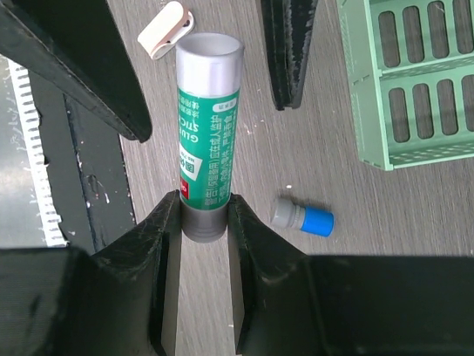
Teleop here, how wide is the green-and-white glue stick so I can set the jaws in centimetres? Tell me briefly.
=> Approximately 1.8 cm.
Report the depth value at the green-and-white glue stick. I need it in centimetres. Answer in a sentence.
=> It's about 9.1 cm away.
